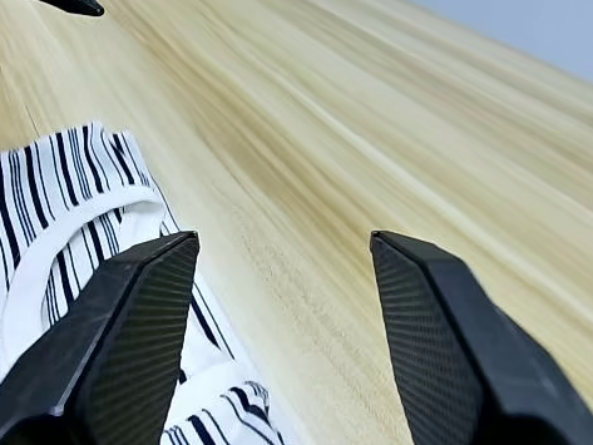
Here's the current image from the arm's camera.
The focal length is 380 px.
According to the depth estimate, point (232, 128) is 341 mm from the camera.
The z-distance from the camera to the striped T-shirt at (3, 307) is 180 mm.
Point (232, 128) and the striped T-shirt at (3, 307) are 220 mm apart.
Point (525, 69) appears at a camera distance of 650 mm.
